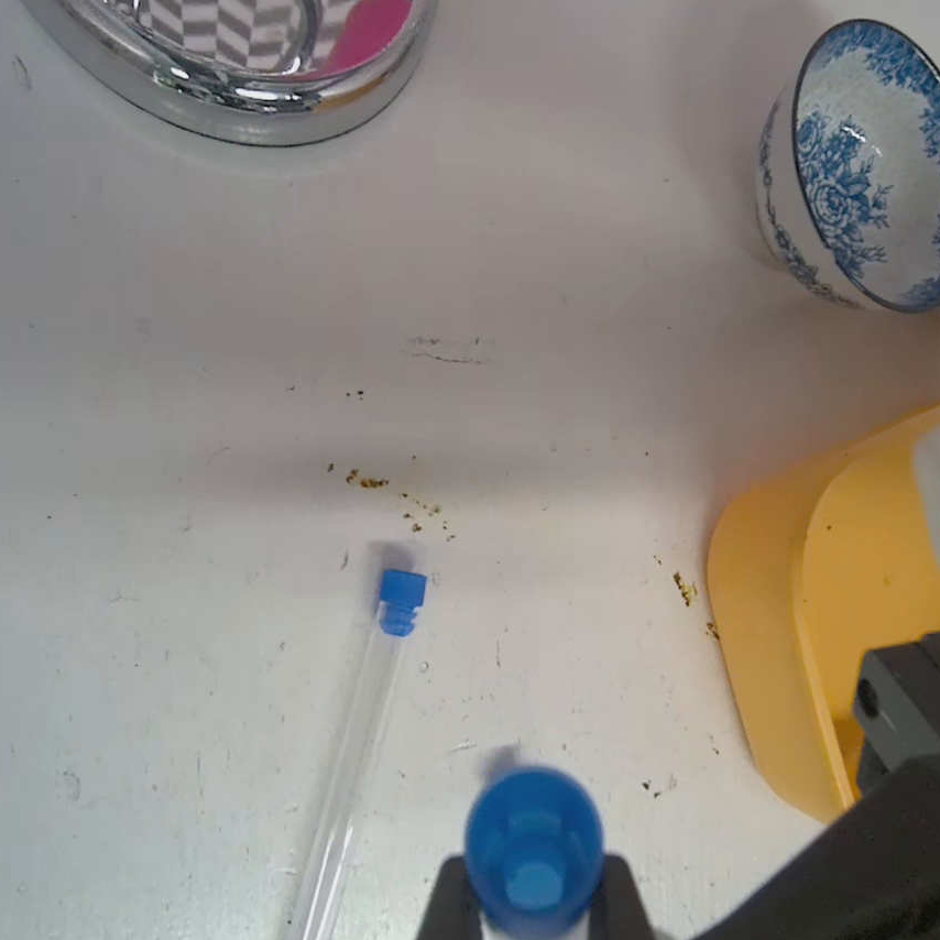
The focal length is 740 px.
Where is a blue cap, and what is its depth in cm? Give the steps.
Position in the image: (533, 833)
Edges: (465, 854), (602, 854)
Size in the image = 602 − 465 = 137 px
True size ≈ 1.6 cm
Depth = focal length × true size ÷ size in the image = 740 × 1.6 ÷ 137 = 8.6 cm
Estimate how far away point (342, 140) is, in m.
0.281
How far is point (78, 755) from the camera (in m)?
0.226
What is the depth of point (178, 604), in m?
0.242
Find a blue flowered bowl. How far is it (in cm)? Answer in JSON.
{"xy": [877, 232], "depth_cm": 37.9}
